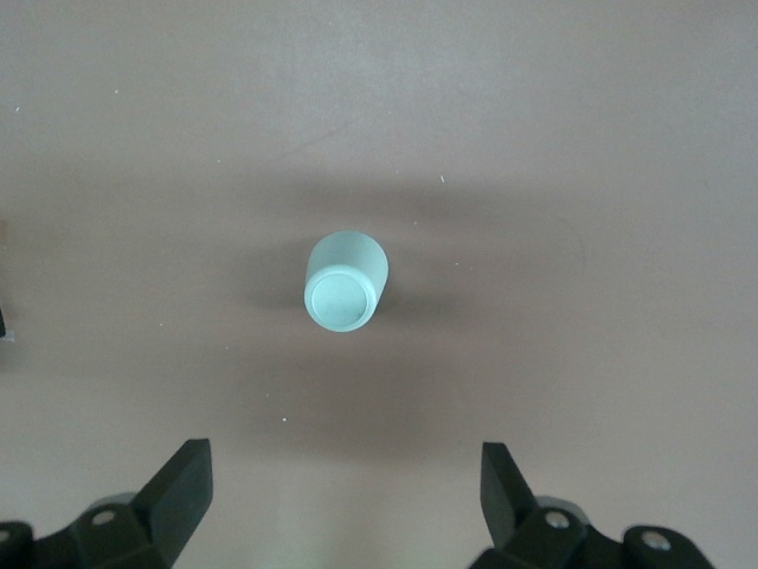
**Question:** What's the spacing between the jaw tips and the light blue cup at x=348, y=267?
[1] 12.8 cm
[2] 8.2 cm
[3] 19.8 cm
[4] 5.3 cm
**Answer:** [3] 19.8 cm

